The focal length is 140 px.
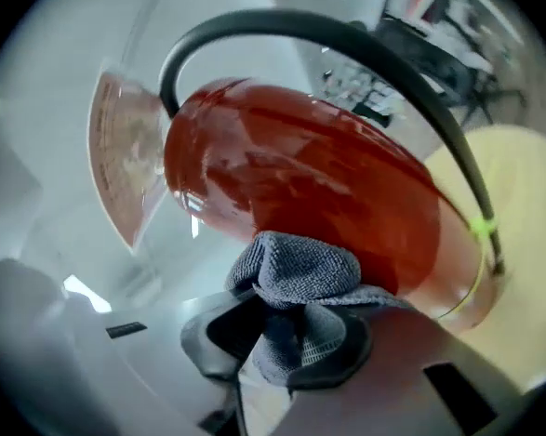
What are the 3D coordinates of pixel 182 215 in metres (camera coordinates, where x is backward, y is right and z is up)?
(-3.836, -2.703, 0.074)

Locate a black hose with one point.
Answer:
[356,49]

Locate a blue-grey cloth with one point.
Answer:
(296, 291)

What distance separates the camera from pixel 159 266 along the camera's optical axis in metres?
3.257

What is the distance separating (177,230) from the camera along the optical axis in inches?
151.43

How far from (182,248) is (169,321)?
2.127m

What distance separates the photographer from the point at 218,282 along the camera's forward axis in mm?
3890

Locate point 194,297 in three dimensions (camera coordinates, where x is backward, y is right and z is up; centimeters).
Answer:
(-333.7, -216.4, -217.7)

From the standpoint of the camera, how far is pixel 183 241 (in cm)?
417.2

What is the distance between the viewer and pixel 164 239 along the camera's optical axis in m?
3.420

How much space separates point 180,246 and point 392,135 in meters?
5.933

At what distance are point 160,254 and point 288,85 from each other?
21.254 feet

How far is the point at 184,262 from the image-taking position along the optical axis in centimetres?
366.5

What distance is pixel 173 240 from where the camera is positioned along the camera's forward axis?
382.1 centimetres

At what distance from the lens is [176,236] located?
389.6 cm
